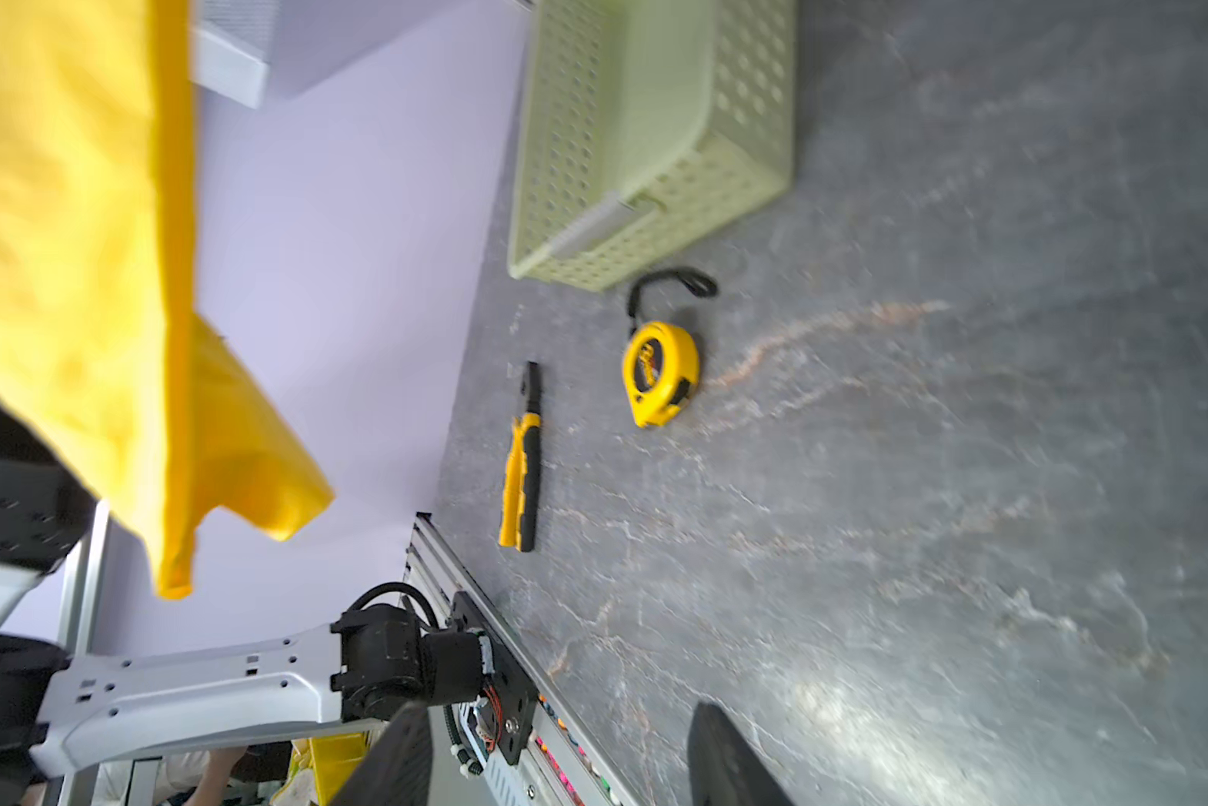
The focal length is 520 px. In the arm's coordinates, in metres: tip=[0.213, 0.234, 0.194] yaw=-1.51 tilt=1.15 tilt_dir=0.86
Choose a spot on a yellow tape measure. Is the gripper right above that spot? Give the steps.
Yellow tape measure: at (660, 362)
Where the gripper would land: (992, 639)
Offset right in the image: about -0.145 m
Offset up in the image: about 0.145 m
Image right, in the arm's axes = (cos(yaw), sin(yaw)) = (cos(-1.51), sin(-1.51)) = (0.061, -0.998)
Image up, in the arm's axes = (-sin(yaw), cos(yaw)) = (0.998, 0.061)
Move = offset right * image right + offset up * image up = -0.145 * (0.061, -0.998) + 0.145 * (0.998, 0.061) = (0.136, 0.154) m
Target = tip + move = (0.213, 0.234) + (0.136, 0.154) = (0.349, 0.388) m
Length of the move = sqrt(0.136^2 + 0.154^2) = 0.205 m
Lined up (within 0.02 m)? 0.205 >= 0.02, so no
